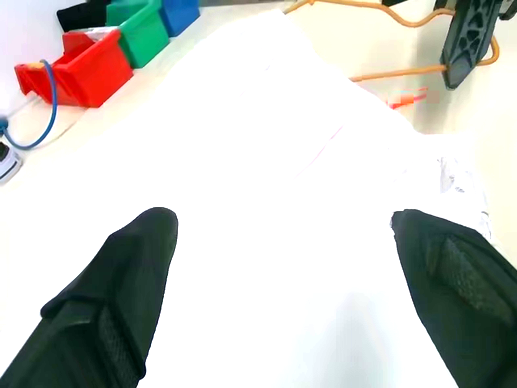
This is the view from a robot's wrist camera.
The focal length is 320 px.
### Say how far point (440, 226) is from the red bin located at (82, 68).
0.528 meters.

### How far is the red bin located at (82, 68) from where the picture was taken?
0.462 meters.

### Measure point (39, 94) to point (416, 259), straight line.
0.633 meters.

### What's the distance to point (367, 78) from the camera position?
0.342 meters.

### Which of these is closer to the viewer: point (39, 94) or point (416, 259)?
Point (416, 259).

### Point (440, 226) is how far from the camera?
0.077 meters.

